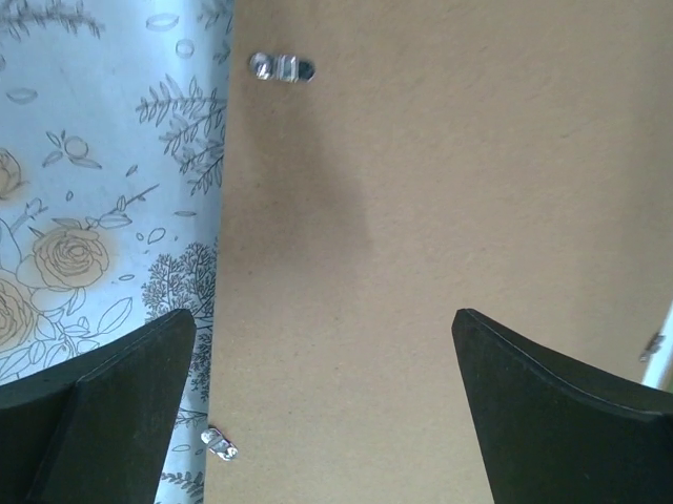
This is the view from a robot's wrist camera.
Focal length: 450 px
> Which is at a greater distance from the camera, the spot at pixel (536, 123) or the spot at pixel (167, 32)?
The spot at pixel (536, 123)
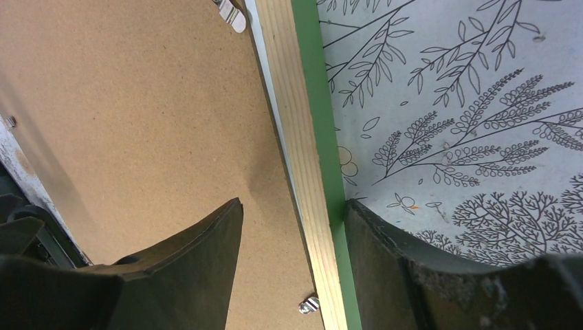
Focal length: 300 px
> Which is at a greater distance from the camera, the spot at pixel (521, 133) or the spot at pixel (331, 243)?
The spot at pixel (331, 243)
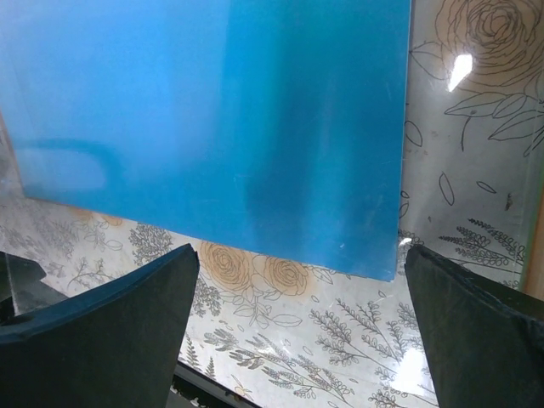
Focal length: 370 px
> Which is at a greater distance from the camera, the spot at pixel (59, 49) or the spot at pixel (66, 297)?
The spot at pixel (66, 297)
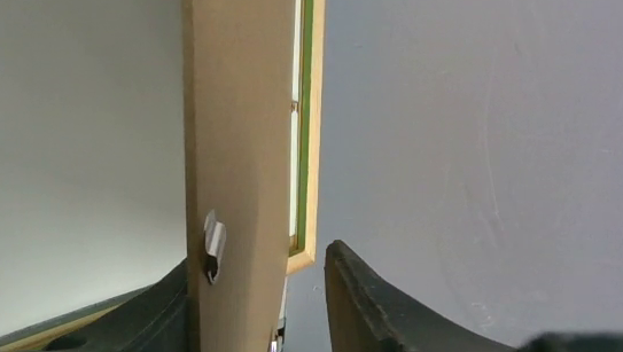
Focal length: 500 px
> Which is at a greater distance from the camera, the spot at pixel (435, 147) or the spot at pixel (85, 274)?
The spot at pixel (435, 147)
